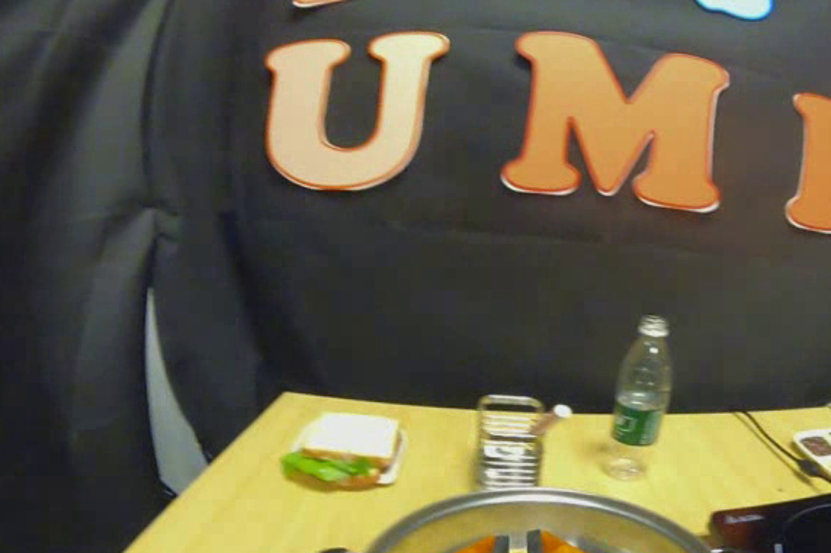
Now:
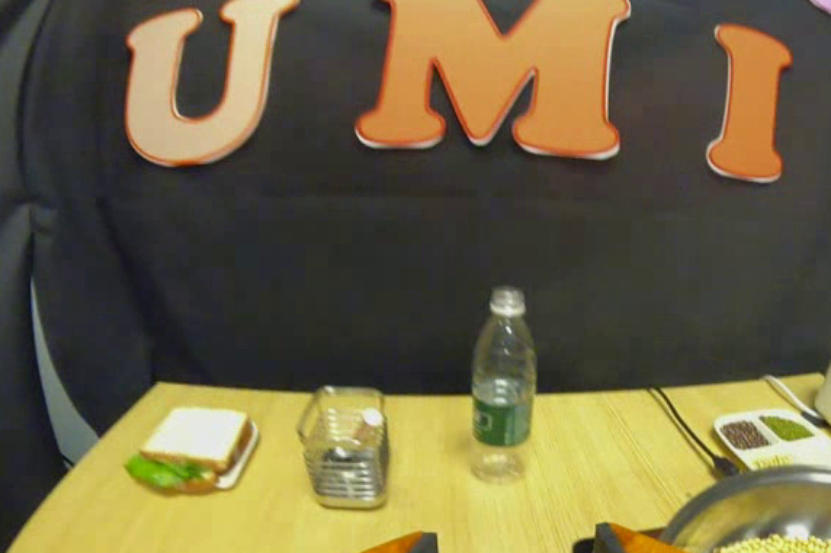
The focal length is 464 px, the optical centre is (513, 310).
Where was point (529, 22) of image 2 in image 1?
[648, 89]
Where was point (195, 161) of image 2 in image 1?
[344, 188]
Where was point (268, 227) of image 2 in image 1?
[410, 254]
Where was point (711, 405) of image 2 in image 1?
[787, 425]
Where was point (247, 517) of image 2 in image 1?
[411, 510]
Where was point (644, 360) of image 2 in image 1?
[727, 388]
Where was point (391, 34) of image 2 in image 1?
[533, 91]
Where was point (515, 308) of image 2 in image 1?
[660, 331]
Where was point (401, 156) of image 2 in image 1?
[540, 200]
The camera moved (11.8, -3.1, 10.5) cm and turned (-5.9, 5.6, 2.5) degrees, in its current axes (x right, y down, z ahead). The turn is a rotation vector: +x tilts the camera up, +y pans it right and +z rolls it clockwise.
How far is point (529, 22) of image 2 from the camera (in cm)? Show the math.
Same point in image 1: (648, 89)
Lens distortion: too large to triangulate
Depth ≈ 54.0 cm
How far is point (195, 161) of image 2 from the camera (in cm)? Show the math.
Same point in image 1: (344, 188)
Lens distortion: too large to triangulate
Depth ≈ 56.4 cm
